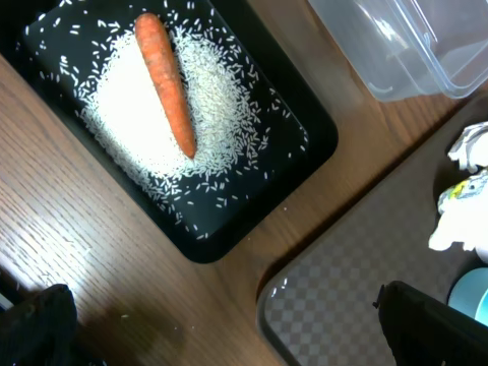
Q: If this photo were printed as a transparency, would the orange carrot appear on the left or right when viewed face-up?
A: Left.
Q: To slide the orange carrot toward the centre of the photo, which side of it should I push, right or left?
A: Left.
